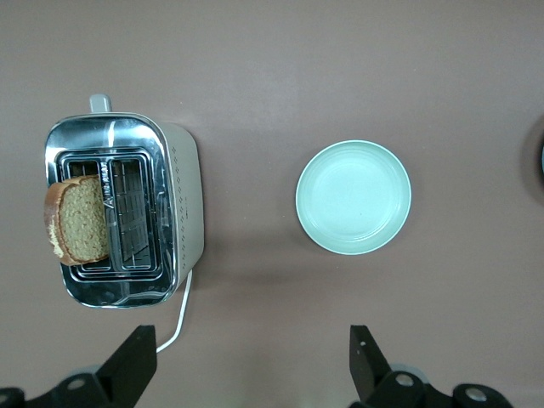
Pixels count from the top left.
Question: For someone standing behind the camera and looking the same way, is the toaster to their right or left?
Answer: Left

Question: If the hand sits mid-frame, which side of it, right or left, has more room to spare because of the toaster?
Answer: Right

